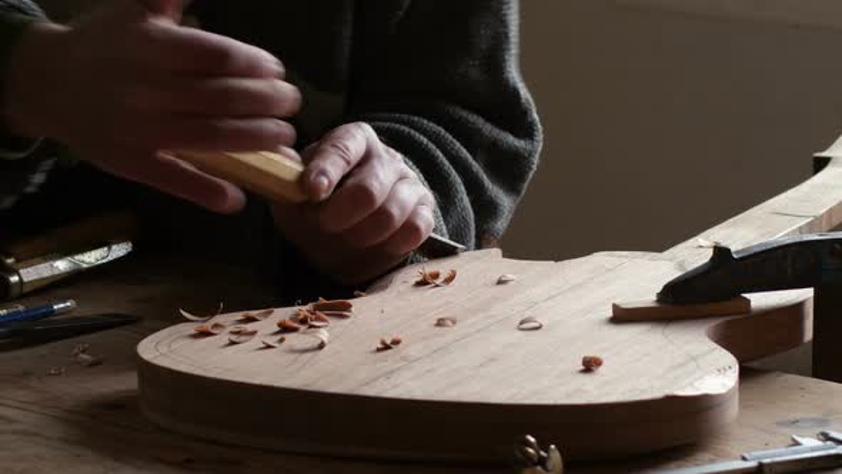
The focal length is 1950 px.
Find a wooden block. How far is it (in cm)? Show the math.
Position in the image: (677, 310)
Edges: (611, 313), (749, 307)
Size in the image = √((749 - 611)² + (313 - 307)²) = 138 px
Physical size ≈ 8.6 cm
Distance = focal length × physical size / size in the image = 1950 × 8.6 / 138 = 121.5 cm
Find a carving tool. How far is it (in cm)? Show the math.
Position in the image: (281, 184)
Edges: (181, 150), (461, 250)
Size in the image = √((461 - 181)² + (250 - 150)²) = 297 px
Physical size ≈ 18.8 cm
Distance = focal length × physical size / size in the image = 1950 × 18.8 / 297 = 123.4 cm
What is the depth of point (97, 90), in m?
1.209
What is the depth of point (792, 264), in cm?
121.4
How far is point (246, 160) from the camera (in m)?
1.216
